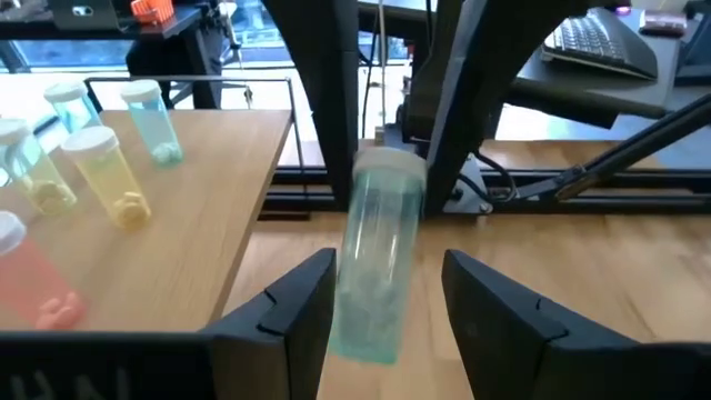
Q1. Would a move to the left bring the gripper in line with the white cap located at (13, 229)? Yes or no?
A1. yes

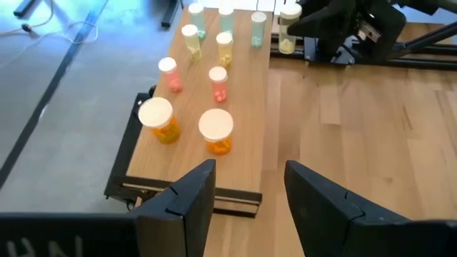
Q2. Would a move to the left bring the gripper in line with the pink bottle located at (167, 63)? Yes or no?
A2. yes

